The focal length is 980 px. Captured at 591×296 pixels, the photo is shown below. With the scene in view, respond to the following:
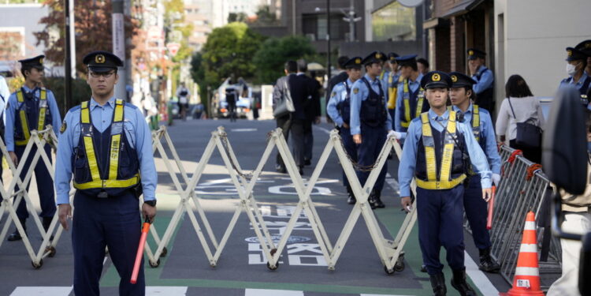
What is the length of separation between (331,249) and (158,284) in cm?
170

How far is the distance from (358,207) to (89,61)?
3.20 metres

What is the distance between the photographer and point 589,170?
21.6 ft

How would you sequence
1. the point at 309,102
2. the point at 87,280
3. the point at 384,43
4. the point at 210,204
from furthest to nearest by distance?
1. the point at 384,43
2. the point at 309,102
3. the point at 210,204
4. the point at 87,280

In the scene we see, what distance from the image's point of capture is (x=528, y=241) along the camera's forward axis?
7.23 meters

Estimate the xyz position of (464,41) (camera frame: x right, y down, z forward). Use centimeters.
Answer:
(392, -246, 2262)

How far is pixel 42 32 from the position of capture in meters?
37.5

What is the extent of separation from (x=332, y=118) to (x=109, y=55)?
7.80 meters

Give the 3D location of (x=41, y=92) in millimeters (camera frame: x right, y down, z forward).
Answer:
(-2671, -580, 10266)

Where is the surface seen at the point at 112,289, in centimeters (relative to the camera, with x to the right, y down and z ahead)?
(-151, 117, 807)

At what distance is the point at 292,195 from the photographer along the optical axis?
1448 centimetres

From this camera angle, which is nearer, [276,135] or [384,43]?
[276,135]

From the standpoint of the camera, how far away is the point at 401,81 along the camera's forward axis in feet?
44.5

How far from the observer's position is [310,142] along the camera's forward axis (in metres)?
18.5

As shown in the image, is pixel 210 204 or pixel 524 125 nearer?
pixel 524 125

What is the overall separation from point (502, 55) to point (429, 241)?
1036cm

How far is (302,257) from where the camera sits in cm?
947

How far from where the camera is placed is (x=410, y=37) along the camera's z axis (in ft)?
119

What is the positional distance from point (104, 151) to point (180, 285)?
2.33m

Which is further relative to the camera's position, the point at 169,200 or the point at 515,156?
the point at 169,200

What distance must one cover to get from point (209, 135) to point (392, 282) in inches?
863

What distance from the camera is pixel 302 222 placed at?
38.2 feet

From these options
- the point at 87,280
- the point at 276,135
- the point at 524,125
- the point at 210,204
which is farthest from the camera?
the point at 210,204
